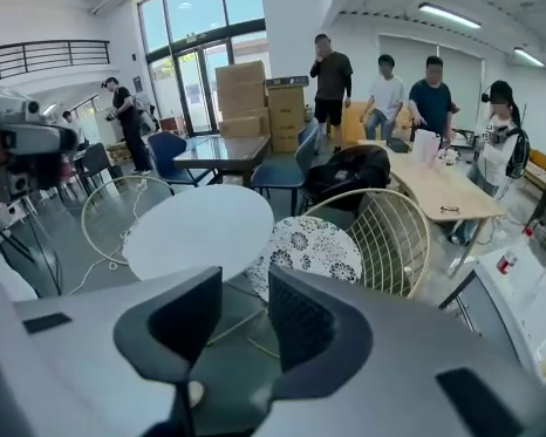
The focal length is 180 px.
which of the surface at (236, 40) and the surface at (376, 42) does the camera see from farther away The surface at (236, 40)
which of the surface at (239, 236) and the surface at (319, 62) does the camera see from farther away The surface at (319, 62)
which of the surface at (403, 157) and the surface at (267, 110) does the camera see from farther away The surface at (267, 110)
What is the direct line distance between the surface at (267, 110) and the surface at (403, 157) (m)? 2.1 m
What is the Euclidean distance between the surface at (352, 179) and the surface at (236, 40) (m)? 4.5 m
